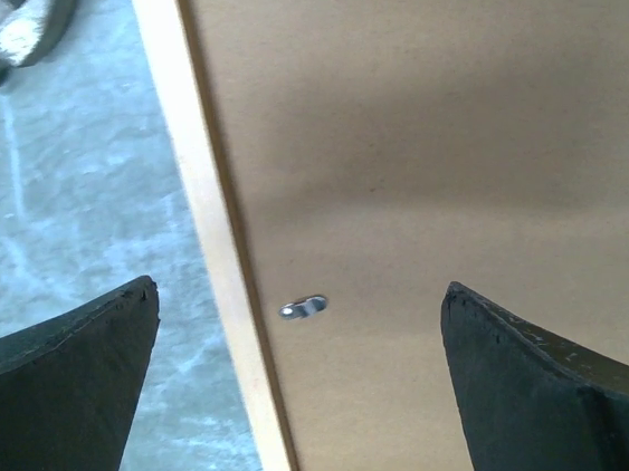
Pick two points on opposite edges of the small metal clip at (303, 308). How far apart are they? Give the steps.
Actual size ≈ 2.4 cm
Opposite edges: (280, 316), (327, 300)
Size in pixels = √((327 − 280)² + (316 − 300)²) = 50 px
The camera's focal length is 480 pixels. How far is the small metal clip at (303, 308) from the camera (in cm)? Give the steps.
Distance from the camera = focal length × actual size / size in pixels = 480 × 2.4 / 50 = 23.0 cm
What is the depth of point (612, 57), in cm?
16.6
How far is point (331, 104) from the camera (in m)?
0.185
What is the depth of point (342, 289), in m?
0.220
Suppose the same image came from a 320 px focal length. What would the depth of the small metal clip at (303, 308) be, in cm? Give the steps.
Distance from the camera = focal length × actual size / size in pixels = 320 × 2.4 / 50 = 15.4 cm
